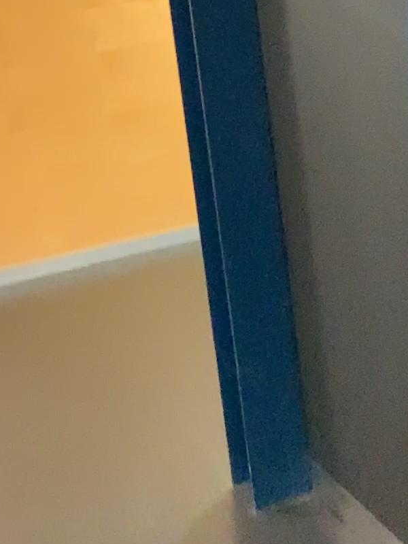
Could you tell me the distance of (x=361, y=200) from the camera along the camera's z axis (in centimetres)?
218

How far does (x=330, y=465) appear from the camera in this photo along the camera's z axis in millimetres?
2741

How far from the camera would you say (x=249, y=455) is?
2778 mm

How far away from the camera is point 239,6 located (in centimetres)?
249

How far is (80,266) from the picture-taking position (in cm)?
495

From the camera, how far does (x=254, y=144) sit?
2.57m

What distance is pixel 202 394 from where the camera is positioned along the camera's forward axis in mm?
3437

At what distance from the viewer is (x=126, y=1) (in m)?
4.86

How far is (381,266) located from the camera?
85.6 inches
